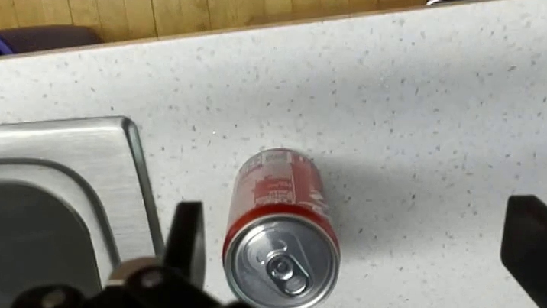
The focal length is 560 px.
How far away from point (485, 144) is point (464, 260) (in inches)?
3.18

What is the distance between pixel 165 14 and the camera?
1220 mm

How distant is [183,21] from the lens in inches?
48.33

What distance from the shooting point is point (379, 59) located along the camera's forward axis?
341mm

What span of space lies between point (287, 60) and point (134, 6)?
3.157 feet

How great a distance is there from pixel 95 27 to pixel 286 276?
1.079 m

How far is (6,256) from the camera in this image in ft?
1.259

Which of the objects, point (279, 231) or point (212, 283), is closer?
point (279, 231)

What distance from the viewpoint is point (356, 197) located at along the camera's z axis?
1.209ft

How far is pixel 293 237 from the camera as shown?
0.270m

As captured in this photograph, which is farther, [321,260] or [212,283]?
[212,283]

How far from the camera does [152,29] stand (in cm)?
123.0

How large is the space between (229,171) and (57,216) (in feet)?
0.393

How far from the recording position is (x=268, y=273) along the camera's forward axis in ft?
0.903

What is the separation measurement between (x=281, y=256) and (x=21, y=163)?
0.186 meters

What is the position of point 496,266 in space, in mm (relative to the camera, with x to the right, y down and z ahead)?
(150, 76, 384)

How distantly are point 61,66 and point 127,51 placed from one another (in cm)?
4.2

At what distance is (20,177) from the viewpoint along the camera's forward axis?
35.3 centimetres

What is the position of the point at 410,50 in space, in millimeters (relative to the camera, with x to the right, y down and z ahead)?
(81, -62, 339)

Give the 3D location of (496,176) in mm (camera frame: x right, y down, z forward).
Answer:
(142, 14, 364)
